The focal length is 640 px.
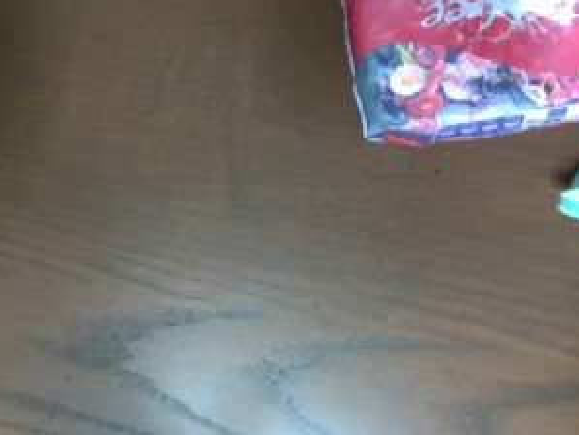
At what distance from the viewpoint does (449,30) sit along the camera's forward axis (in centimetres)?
27.3

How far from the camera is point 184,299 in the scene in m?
0.340

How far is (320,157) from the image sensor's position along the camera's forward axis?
33.6 cm

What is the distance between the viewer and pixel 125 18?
0.337 m

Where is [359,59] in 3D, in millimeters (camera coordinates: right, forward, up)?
(31, 289, 71)

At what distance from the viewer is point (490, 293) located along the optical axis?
335 millimetres

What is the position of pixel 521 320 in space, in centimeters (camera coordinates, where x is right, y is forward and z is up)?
(12.2, 33.5, -5.5)

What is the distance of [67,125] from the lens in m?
0.339

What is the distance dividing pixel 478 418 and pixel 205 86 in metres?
0.228

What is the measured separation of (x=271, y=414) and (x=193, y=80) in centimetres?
18.4

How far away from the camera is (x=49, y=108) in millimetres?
339

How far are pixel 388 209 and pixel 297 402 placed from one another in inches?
4.51

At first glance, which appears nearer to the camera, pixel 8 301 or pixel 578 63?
pixel 578 63

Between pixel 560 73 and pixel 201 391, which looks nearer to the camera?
pixel 560 73

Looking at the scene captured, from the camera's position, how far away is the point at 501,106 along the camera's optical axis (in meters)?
0.278

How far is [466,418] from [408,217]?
0.112 m
